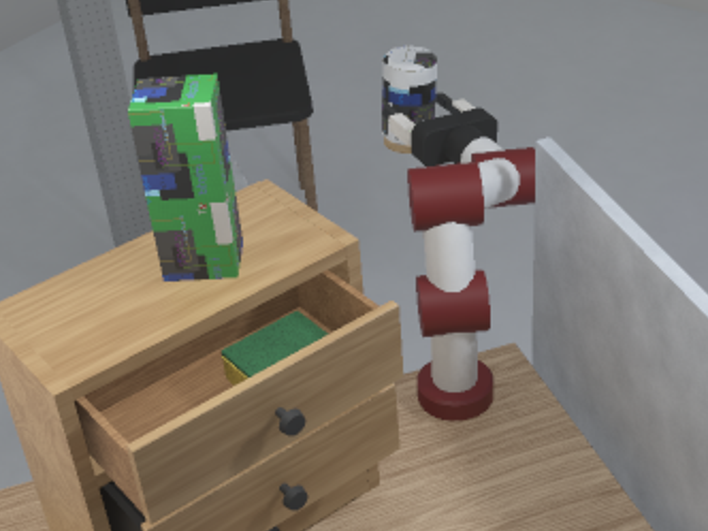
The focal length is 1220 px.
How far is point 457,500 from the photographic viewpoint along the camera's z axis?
4.898 ft

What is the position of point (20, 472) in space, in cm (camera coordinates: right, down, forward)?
(-73.4, 45.4, 266.3)

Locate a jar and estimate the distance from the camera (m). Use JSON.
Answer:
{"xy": [408, 88], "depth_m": 1.858}

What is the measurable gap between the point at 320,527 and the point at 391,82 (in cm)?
71.9

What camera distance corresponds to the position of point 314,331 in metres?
1.306

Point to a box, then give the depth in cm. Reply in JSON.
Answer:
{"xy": [186, 175], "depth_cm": 119.4}

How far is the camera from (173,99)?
1164mm

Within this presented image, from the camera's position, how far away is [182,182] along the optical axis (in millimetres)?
1199

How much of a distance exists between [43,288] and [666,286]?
2.174ft

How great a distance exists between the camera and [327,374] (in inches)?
47.97

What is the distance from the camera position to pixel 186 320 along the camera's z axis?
1214mm

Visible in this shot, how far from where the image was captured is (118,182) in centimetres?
265.4

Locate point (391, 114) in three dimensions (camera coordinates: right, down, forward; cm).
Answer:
(5.6, -22.9, 186.1)

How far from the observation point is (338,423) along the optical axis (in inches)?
50.71
